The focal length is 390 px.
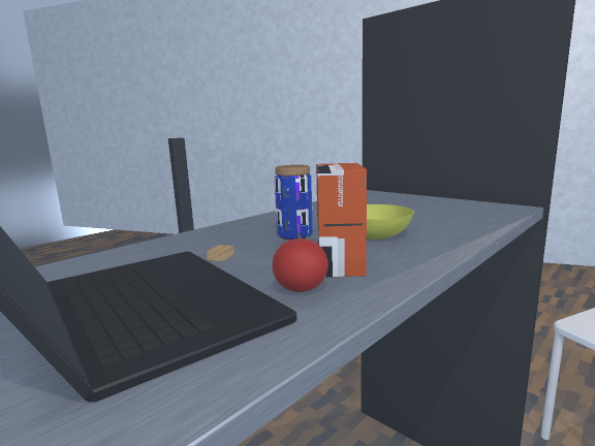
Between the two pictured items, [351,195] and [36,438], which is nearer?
[36,438]

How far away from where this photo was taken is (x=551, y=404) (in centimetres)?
137.5

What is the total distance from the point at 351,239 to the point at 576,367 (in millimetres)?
1884

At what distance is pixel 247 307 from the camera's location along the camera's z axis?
0.473 m

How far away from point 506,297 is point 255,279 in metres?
0.850

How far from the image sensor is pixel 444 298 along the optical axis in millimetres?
1244

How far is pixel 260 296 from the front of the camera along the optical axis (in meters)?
0.501

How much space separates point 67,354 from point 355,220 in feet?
1.239

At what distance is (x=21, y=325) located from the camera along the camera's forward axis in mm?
293

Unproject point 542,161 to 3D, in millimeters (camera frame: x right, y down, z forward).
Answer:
(623, -156, 983)

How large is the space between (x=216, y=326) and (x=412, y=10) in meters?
1.103

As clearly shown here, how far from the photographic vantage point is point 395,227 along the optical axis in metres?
0.734

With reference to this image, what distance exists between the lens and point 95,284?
0.566 meters

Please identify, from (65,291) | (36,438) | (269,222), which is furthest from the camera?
(269,222)

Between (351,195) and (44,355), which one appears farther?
(351,195)

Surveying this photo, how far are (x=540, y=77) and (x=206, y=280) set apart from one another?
3.061ft

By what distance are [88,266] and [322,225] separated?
0.412 metres

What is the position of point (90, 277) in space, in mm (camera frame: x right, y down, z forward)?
(-307, 81, 596)

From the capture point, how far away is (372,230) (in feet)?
2.415

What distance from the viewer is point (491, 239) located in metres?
0.747

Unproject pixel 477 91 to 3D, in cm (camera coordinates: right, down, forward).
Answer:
(49.0, -35.7, 105.9)

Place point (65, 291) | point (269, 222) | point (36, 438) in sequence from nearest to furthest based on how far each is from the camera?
1. point (36, 438)
2. point (65, 291)
3. point (269, 222)
